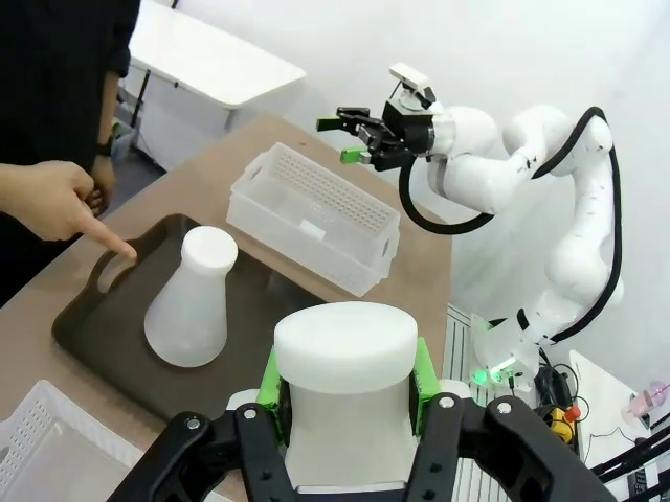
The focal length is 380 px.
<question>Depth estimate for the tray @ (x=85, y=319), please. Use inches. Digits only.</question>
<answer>15.4</answer>
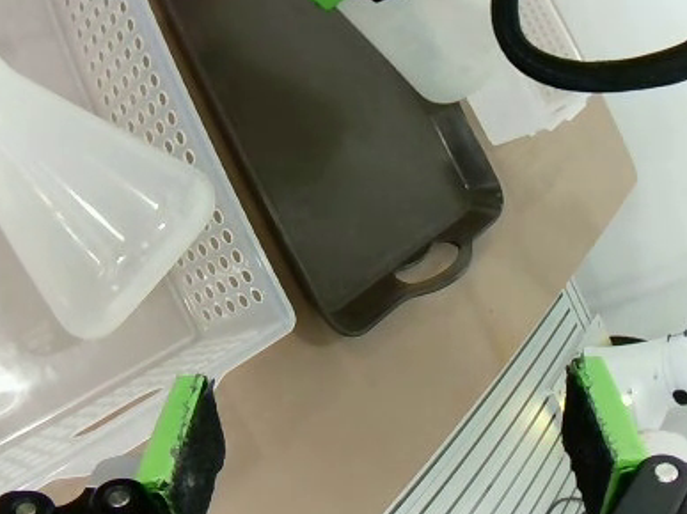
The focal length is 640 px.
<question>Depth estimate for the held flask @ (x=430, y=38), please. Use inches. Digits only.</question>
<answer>17.1</answer>
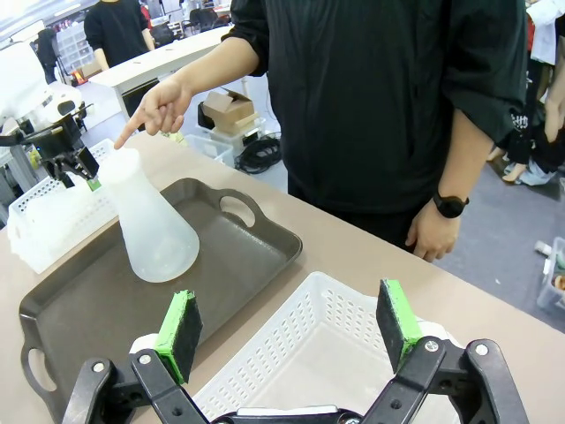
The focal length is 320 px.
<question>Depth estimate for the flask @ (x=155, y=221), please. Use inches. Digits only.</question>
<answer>14.6</answer>
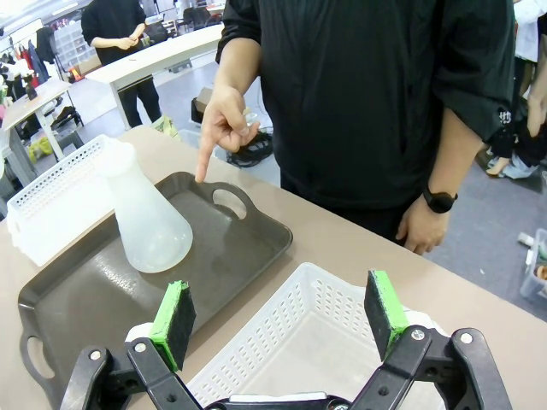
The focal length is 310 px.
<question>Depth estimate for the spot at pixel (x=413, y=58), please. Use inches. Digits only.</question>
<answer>13.2</answer>
